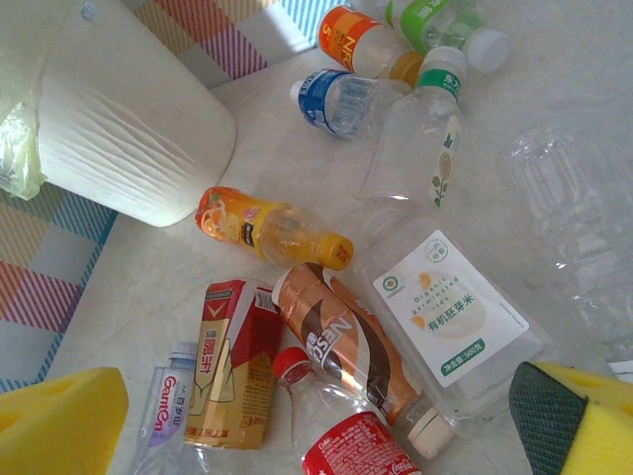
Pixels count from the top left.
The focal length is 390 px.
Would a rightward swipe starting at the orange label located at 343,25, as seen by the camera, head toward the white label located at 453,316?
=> yes
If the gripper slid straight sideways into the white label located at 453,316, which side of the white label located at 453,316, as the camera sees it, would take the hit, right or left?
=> left
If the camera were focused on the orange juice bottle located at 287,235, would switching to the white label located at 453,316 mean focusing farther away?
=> no
